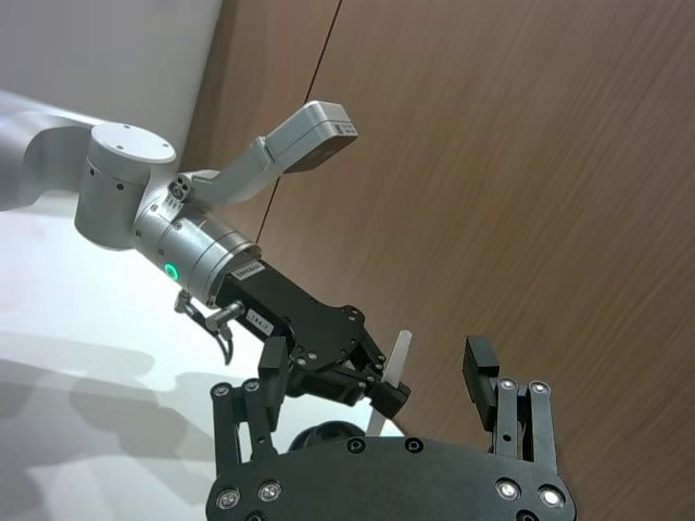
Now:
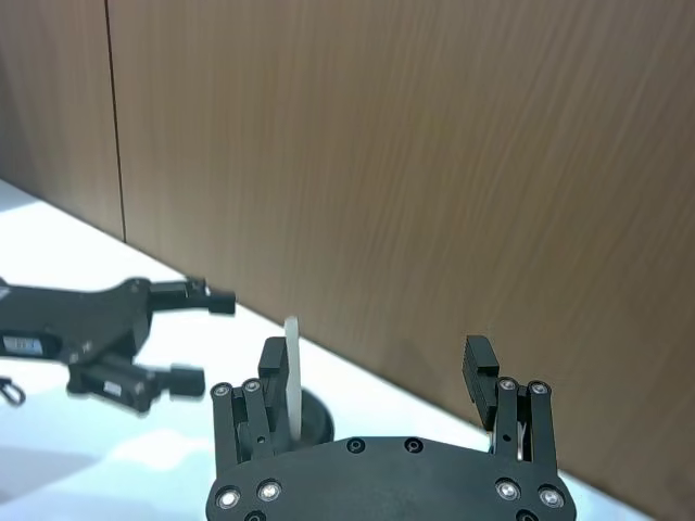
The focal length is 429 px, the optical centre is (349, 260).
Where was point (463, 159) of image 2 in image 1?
[609, 243]
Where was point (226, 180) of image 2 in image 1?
[361, 209]
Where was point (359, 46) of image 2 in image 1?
[530, 115]
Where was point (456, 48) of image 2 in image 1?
[632, 134]
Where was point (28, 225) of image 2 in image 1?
hidden
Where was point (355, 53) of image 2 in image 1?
[523, 121]
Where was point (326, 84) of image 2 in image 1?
[485, 143]
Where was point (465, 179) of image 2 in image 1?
[606, 264]
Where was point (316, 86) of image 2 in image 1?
[475, 143]
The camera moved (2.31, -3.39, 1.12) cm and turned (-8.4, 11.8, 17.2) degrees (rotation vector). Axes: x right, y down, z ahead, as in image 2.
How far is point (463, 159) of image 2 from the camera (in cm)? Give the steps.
Match in image 1: (609, 243)
Lens distortion: small
Corrected for the turn = (609, 243) rotated by (8.4, -11.8, -17.2) degrees = (482, 125)
Shift in y = 125 - 159 = -34 px
Pixels from centre = 125 - 260 = -135 px
Depth = (focal length * move down - pixels from centre * move ahead) / shift = (429 * (-3.39) - (-135) * 1.12) / (-34) = (-1454.31 - (-151.2)) / (-34) = -1303.11 / (-34) = 38.3 cm
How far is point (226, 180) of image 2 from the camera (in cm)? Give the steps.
Match in image 1: (361, 209)
Lens distortion: small
Corrected for the turn = (361, 209) rotated by (8.4, -11.8, -17.2) degrees = (246, 155)
Shift in y = 155 - 180 = -25 px
Pixels from centre = 155 - 260 = -105 px
Depth = (focal length * move down - pixels from centre * move ahead) / shift = (429 * (-3.39) - (-105) * 1.12) / (-25) = (-1454.31 - (-117.6)) / (-25) = -1336.71 / (-25) = 53.5 cm
